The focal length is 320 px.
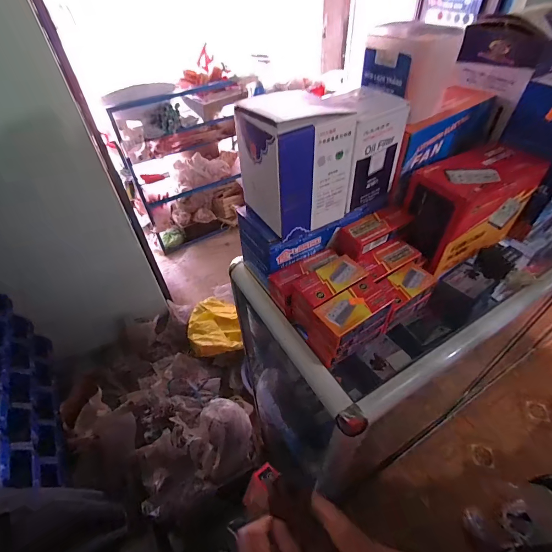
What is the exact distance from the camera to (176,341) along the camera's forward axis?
1767 millimetres

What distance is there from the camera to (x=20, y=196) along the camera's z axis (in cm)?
124.8

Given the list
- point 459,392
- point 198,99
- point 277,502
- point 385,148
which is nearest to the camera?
point 277,502

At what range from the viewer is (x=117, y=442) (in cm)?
134.0

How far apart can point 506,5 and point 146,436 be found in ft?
10.184

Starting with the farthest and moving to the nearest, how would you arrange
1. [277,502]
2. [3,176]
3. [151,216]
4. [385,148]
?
[151,216] > [3,176] > [385,148] > [277,502]

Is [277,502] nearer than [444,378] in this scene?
Yes

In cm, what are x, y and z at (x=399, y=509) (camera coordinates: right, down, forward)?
(56.1, 105.8, 143.3)

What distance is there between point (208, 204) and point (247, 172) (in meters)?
2.172

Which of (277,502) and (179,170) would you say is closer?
(277,502)

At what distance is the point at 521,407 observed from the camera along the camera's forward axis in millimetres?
1591

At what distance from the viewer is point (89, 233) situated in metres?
1.429

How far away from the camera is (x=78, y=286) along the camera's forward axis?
1.511 m

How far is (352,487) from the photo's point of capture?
152.6 cm

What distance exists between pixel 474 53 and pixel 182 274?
2.064 m

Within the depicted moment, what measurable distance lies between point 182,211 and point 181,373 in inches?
52.02

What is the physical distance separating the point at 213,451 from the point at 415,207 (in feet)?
3.828

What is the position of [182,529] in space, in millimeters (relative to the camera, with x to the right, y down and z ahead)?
(-341, 921, 1152)

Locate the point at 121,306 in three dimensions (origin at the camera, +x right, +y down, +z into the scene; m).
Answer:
(-0.804, 0.159, 1.646)

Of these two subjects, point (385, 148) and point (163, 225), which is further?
point (163, 225)

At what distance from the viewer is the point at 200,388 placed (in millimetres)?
1529

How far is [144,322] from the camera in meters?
1.716

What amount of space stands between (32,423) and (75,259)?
27.13 inches
